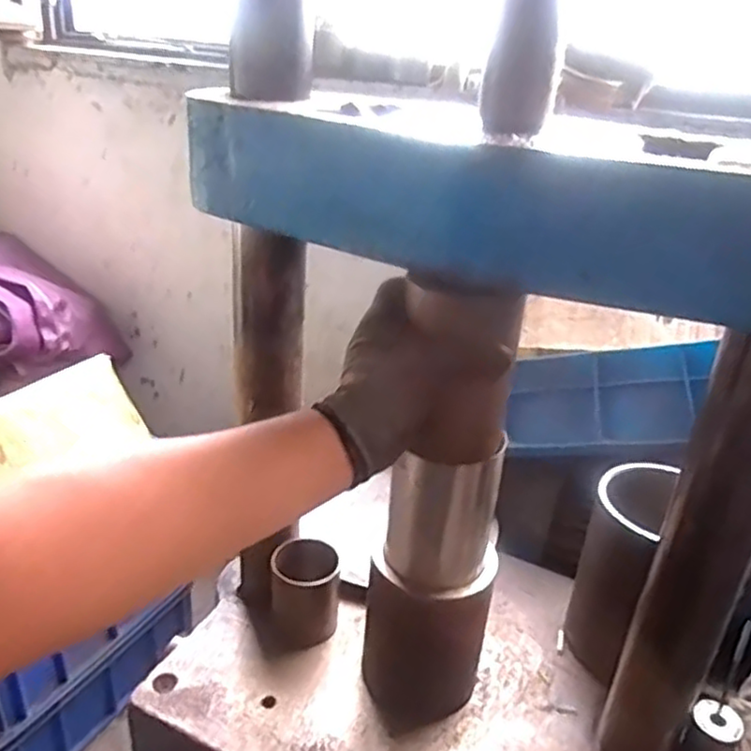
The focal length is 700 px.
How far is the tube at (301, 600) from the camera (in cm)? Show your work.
Endpoints: (305, 538), (305, 649)
True size ~ 11.3 cm
Size in pixels = 649 - 538 = 111 px
Distance = focal length * true size / size in pixels = 700 * 11.3 / 111 = 71.3 cm
